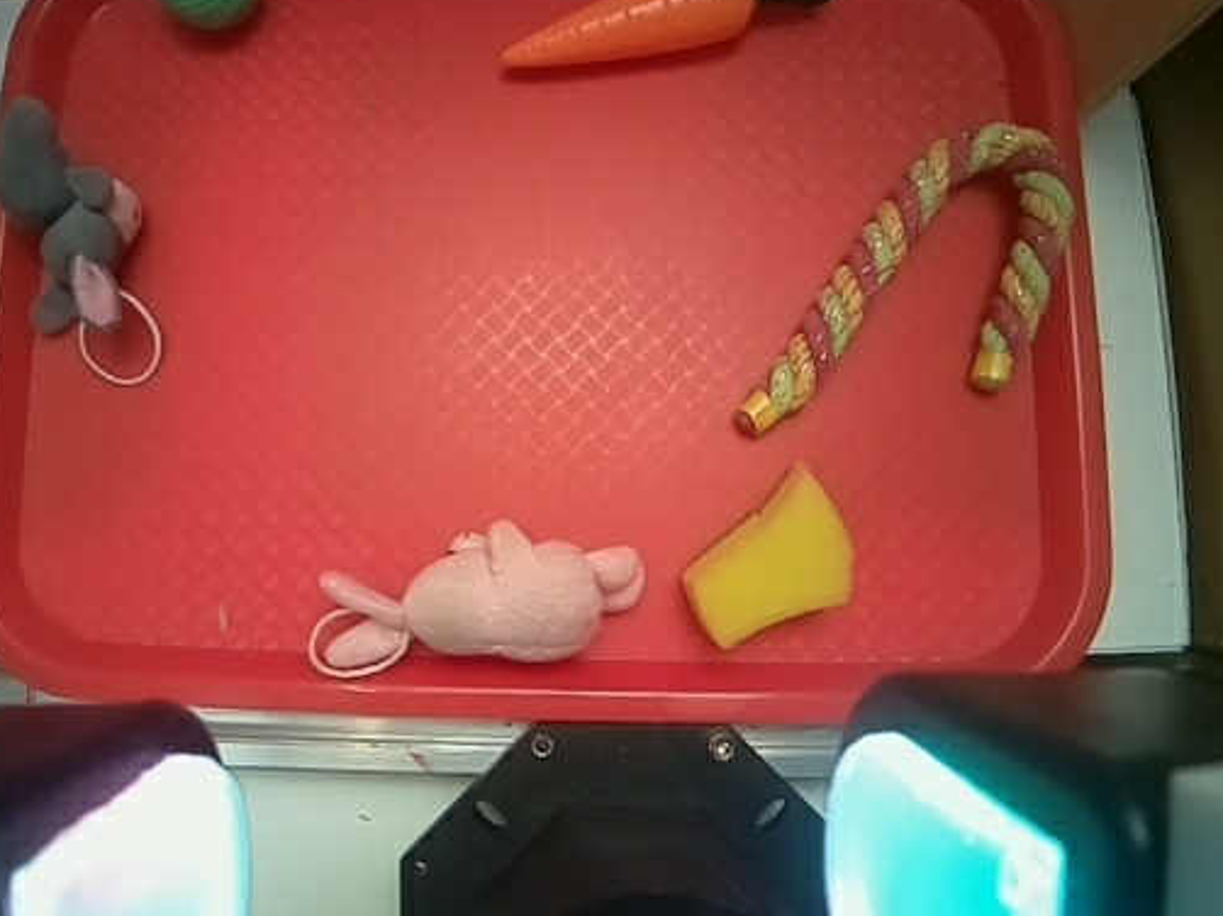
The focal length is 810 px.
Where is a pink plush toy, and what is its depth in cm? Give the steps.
Location: (500, 598)
Edge pixels: (330, 598), (644, 586)
Span in the image = √((644 − 330)² + (598 − 586)²) = 314 px
Physical span ≈ 11.5 cm
Depth = focal length × physical span / span in the image = 810 × 11.5 / 314 = 29.7 cm
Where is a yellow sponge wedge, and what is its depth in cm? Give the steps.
Location: (771, 568)
Edge pixels: (710, 640), (839, 517)
Span in the image = √((839 − 710)² + (640 − 517)²) = 178 px
Physical span ≈ 6.5 cm
Depth = focal length × physical span / span in the image = 810 × 6.5 / 178 = 29.6 cm
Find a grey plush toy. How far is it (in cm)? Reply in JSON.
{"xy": [71, 220], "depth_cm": 29.8}
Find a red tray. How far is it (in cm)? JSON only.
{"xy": [500, 278], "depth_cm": 31.8}
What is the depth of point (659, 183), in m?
0.320
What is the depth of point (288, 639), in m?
0.306
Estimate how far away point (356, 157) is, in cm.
32.4
